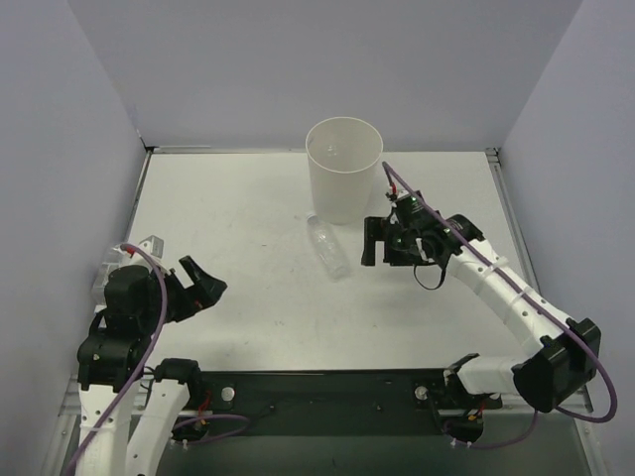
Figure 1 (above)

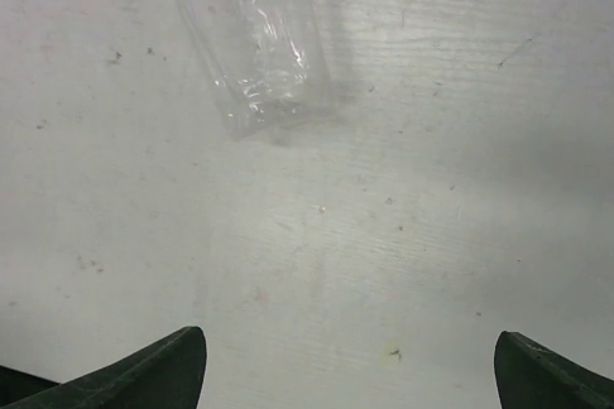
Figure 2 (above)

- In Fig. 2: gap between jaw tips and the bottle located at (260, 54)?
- about 21.6cm
